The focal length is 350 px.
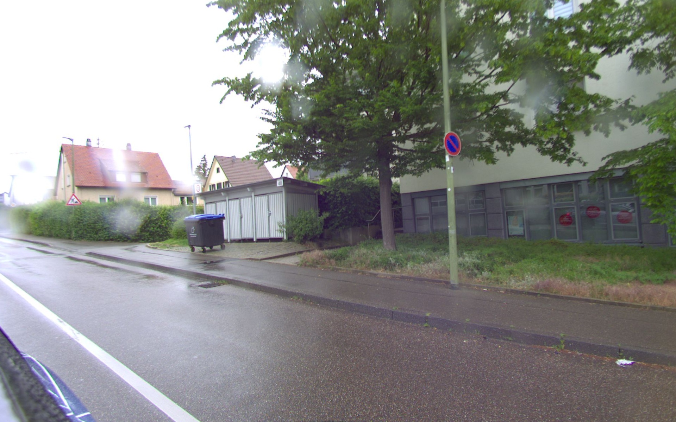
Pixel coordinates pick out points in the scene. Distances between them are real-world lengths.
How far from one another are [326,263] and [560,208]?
7.44m

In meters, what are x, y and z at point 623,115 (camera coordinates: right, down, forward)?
(5.50, -1.74, 6.66)

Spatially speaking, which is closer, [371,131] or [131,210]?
[371,131]

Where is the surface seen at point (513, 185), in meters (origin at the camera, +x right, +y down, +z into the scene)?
(5.71, -0.73, 11.09)

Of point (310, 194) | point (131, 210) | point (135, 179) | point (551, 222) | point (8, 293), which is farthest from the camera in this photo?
point (135, 179)

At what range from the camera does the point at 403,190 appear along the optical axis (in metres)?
13.4

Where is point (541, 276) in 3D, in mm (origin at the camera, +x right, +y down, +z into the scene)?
(3638, 1122, 6112)

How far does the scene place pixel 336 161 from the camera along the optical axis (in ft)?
32.3

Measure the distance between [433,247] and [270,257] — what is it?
460 cm

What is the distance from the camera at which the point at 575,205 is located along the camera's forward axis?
33.2ft

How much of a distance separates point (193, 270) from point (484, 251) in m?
7.16

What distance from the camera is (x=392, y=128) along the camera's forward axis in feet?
23.8

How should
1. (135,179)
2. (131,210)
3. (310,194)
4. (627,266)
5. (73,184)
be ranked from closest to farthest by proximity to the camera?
(627,266) < (310,194) < (131,210) < (73,184) < (135,179)

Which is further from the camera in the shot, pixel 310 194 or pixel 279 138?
pixel 310 194

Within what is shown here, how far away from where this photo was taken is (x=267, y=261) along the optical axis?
991cm

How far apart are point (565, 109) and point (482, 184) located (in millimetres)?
5405

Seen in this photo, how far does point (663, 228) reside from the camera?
8930 millimetres

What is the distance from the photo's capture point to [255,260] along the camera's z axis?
1009 centimetres

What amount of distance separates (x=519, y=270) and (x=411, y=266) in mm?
1979

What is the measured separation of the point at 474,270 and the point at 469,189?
589 cm

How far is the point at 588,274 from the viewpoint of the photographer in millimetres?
5991

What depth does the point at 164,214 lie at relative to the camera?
887 inches

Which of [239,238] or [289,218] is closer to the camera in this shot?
[289,218]
